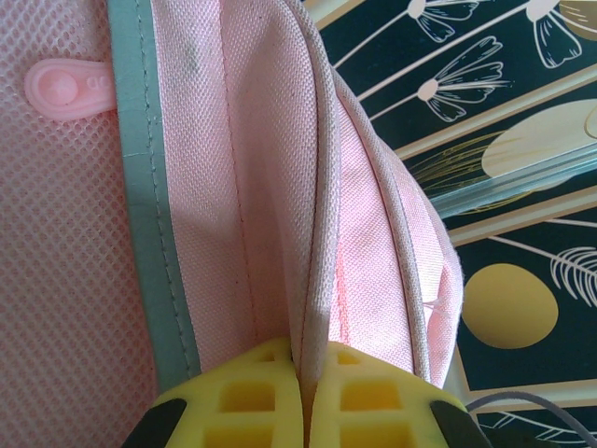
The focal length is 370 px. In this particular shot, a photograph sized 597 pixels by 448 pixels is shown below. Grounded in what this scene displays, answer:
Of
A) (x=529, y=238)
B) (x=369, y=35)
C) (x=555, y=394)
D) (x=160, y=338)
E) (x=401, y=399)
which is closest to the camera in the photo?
(x=401, y=399)

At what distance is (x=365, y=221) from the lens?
11.1 centimetres

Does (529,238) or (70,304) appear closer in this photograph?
(70,304)

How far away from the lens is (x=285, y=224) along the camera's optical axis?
87mm

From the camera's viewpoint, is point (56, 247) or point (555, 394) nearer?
point (56, 247)

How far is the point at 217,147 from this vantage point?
103 millimetres

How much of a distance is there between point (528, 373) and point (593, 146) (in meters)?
0.48

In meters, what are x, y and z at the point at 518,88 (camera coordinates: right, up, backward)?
(0.351, 0.219, -0.580)

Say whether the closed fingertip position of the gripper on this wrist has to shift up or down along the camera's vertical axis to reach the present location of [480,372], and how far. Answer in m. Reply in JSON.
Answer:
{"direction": "down", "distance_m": 0.271}

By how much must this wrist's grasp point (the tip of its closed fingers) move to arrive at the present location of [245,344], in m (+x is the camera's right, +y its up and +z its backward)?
(-0.015, 0.002, -0.007)

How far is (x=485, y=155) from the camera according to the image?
74.8cm

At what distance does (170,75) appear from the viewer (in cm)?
10.1

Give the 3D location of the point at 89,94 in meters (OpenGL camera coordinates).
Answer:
(-0.057, 0.036, -0.101)

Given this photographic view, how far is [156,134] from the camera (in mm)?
99

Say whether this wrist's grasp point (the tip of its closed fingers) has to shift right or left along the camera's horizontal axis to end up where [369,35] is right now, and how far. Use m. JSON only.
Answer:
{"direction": "right", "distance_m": 0.092}

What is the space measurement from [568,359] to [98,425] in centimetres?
84.6

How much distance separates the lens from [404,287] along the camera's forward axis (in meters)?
0.11

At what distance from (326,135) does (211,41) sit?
4.7cm

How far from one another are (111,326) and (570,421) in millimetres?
849

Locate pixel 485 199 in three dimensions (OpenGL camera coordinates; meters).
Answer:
(0.439, 0.062, -0.853)

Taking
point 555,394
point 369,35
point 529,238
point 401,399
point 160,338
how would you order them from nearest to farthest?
point 401,399 < point 160,338 < point 369,35 < point 555,394 < point 529,238

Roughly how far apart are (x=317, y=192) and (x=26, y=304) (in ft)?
0.26

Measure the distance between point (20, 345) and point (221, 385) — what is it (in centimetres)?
6.1

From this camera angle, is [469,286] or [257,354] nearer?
[257,354]

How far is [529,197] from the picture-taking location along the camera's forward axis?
81.2 cm

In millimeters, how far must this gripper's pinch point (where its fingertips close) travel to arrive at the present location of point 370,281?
31

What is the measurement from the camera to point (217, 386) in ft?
0.23
